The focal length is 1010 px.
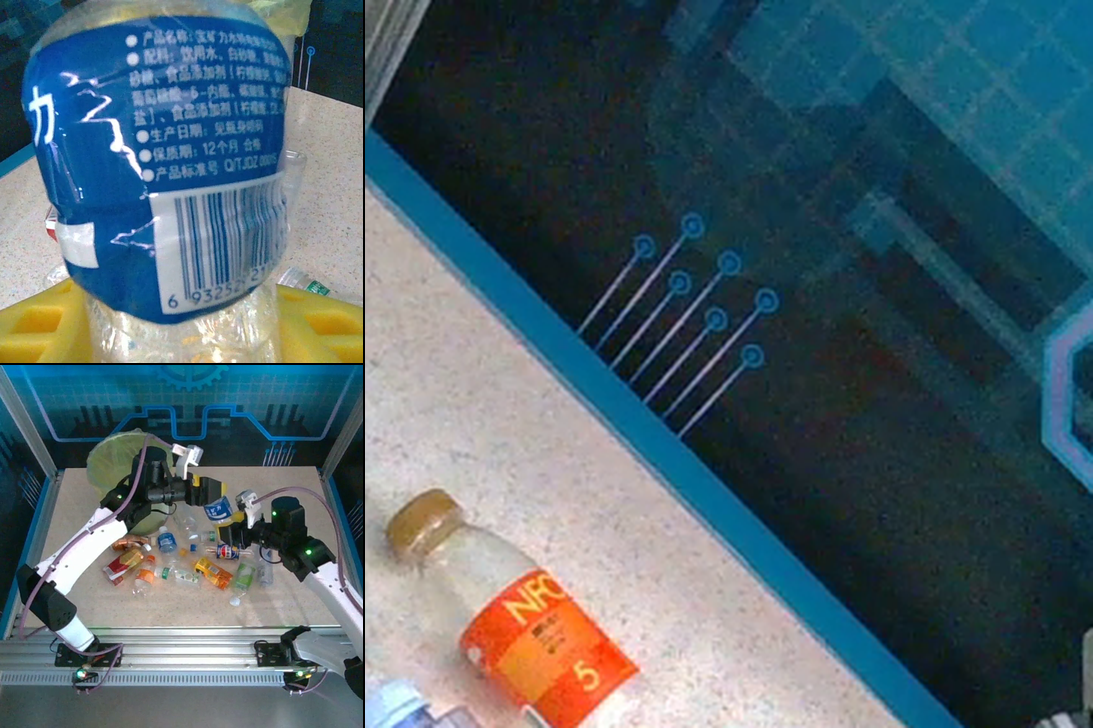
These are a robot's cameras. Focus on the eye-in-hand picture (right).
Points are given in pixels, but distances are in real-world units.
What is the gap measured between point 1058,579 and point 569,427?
1.145ft

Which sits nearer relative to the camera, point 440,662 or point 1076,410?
point 440,662

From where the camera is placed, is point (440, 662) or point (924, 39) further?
point (924, 39)

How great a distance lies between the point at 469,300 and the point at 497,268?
6.3cm

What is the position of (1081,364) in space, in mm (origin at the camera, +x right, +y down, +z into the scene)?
(218, 0, 612)

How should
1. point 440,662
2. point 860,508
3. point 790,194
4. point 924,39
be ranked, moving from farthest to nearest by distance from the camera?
point 860,508
point 790,194
point 924,39
point 440,662

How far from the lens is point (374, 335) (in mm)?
642

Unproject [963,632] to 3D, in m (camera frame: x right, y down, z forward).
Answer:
(0.170, 0.194, 0.710)

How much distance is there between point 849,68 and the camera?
0.617m

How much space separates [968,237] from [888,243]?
51mm

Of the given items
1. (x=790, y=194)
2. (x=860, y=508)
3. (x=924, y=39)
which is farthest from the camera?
(x=860, y=508)

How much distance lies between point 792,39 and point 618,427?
295 mm

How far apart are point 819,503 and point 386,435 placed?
0.305 meters

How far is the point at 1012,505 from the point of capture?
0.663 m

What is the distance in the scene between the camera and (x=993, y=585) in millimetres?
688

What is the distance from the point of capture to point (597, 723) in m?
0.544

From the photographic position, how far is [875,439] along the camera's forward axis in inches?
27.23

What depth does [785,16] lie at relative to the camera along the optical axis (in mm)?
625

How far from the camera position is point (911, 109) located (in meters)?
0.609

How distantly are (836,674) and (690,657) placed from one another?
12.3 cm

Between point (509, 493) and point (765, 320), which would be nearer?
point (509, 493)

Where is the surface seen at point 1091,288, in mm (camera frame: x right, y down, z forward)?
(217, -44, 595)

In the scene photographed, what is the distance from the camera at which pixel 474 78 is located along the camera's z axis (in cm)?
74.1
